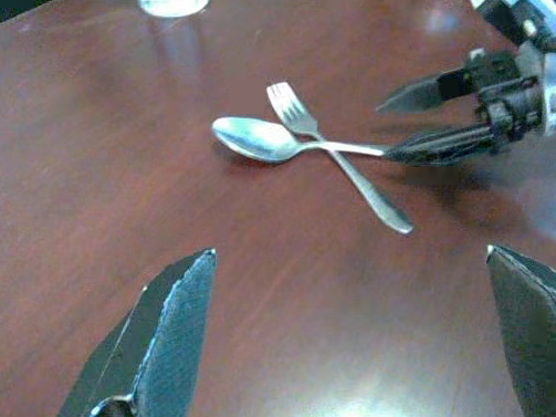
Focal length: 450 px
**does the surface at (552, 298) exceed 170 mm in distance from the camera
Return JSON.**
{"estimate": false}

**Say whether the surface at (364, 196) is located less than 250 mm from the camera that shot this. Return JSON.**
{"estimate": false}

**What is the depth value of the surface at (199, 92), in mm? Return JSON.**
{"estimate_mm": 390}

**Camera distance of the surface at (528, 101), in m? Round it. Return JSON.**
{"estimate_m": 0.25}

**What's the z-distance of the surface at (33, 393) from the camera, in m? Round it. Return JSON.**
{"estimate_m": 0.24}

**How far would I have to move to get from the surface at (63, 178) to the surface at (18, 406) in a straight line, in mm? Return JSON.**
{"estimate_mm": 158}

